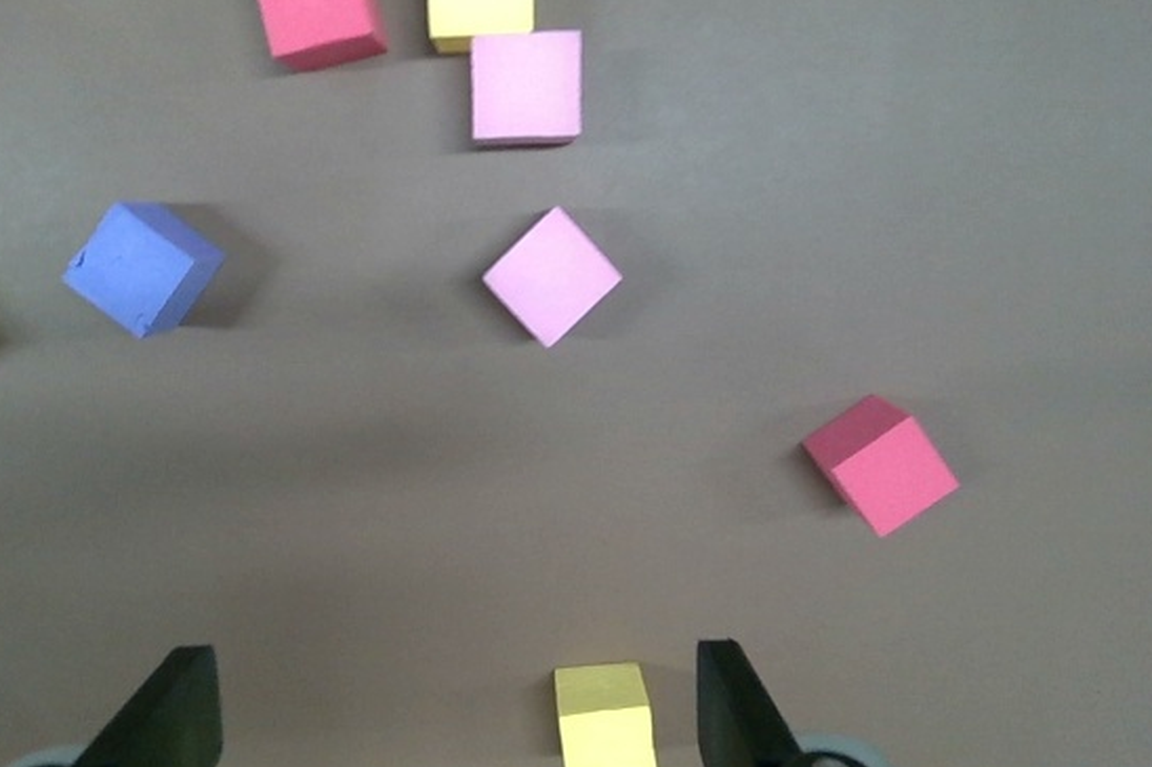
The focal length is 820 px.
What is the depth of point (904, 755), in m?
0.619
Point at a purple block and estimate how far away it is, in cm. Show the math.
Position in the image: (553, 274)
Endpoints: (513, 315), (589, 242)
Size in the image = sqrt((589 - 513)^2 + (315 - 242)^2) = 105 px
True size ≈ 6.3 cm
Distance = focal length * true size / size in the image = 820 * 6.3 / 105 = 49.2 cm
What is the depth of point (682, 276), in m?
0.552
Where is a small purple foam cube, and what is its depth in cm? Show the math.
Position in the image: (524, 74)
Endpoints: (471, 87), (581, 87)
Size in the image = 581 - 471 = 110 px
True size ≈ 6.4 cm
Distance = focal length * true size / size in the image = 820 * 6.4 / 110 = 47.7 cm
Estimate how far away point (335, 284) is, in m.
0.555
